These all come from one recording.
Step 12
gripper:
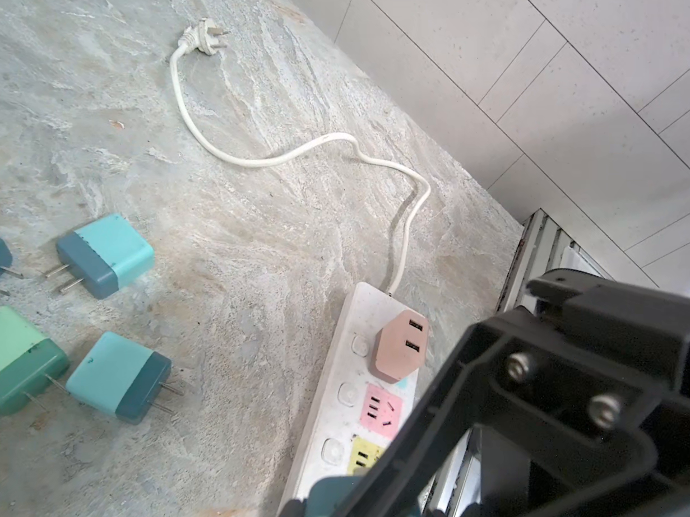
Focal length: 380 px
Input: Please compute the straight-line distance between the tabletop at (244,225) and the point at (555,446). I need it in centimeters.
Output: 32.3 cm
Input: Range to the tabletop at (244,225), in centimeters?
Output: 35.9 cm
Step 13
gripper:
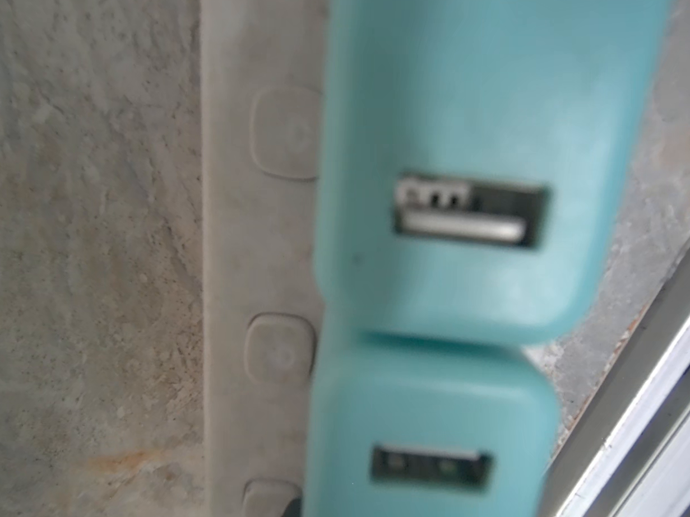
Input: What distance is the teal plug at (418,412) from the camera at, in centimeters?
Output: 3.5 cm
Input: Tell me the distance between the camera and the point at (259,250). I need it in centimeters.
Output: 8.0 cm
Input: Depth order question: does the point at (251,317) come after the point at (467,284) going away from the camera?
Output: Yes
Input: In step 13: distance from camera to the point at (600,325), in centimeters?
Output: 11.0 cm
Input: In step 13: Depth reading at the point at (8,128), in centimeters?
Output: 10.9 cm
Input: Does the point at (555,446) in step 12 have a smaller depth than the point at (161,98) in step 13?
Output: Yes
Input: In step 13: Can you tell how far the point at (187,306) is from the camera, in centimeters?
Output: 11.5 cm
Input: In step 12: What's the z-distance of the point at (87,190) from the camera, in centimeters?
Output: 31.4 cm
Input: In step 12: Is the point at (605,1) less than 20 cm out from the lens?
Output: No
